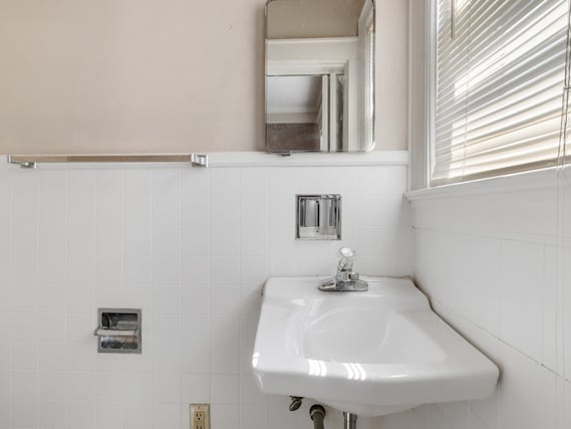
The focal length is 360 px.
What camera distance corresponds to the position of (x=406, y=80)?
1188mm

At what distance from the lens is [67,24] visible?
1.19 m

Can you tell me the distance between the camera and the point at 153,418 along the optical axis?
3.89ft

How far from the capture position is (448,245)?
3.04 feet

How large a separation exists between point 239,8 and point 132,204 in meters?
0.74

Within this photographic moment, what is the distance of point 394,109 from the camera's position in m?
1.19

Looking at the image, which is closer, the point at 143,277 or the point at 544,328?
the point at 544,328

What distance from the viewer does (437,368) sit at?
2.11 ft

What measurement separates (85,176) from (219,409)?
35.4 inches

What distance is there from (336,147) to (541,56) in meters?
0.61

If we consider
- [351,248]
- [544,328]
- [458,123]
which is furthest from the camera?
[351,248]

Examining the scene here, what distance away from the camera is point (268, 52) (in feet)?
3.81

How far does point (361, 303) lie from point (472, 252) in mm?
329

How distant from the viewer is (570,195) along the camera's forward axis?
19.6 inches

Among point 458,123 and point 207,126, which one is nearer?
point 458,123

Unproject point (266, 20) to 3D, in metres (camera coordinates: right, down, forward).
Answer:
(-0.06, -0.63, 1.17)

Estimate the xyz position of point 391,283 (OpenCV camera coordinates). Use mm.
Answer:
(328, 214, 1124)

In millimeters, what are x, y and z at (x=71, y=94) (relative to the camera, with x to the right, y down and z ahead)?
(-726, -405, 1190)

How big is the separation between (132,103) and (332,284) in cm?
88

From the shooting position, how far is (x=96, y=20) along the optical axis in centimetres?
119

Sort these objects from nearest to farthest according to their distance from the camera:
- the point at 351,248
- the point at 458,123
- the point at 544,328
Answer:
the point at 544,328 < the point at 458,123 < the point at 351,248

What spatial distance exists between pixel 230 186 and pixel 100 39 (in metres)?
0.66
